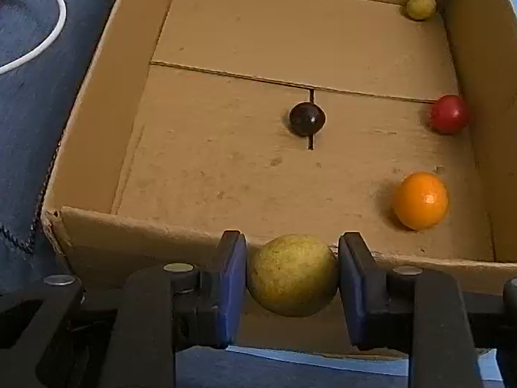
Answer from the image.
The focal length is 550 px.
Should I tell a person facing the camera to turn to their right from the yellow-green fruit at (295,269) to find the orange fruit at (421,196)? no
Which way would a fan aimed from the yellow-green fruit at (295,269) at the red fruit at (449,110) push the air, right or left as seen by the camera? right
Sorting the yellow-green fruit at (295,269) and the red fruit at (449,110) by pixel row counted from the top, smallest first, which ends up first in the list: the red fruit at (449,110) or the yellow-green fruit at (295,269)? the red fruit
